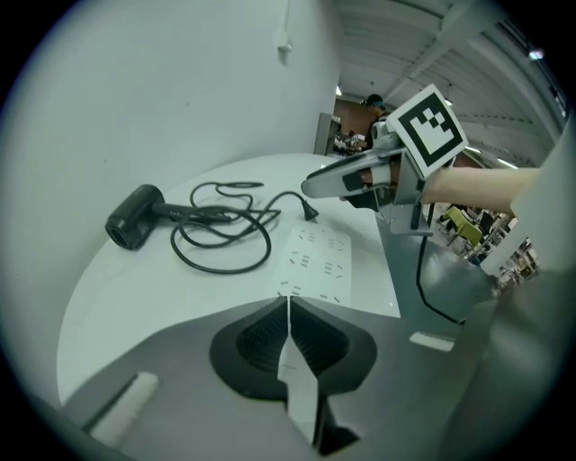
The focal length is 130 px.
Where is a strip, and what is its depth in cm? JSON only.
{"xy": [316, 261], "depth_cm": 16.5}
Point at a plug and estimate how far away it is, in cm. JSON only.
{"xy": [309, 212], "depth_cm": 26.0}
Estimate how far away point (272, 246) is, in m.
0.206
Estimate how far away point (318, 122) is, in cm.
131.1
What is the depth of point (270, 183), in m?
0.371
